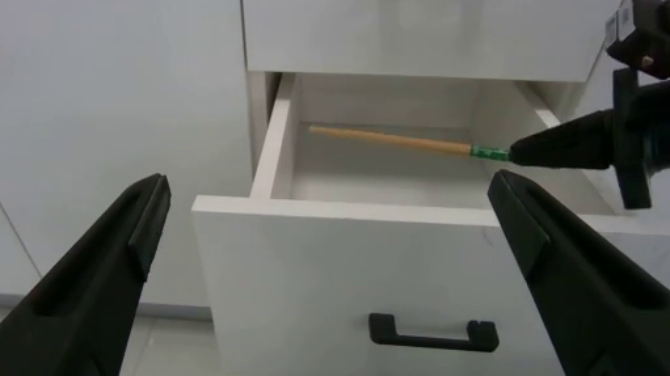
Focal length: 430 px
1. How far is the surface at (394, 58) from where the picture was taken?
Roughly 49.1 centimeters
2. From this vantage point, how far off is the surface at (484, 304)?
Roughly 32.7 centimeters
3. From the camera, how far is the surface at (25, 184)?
Roughly 59.8 centimeters
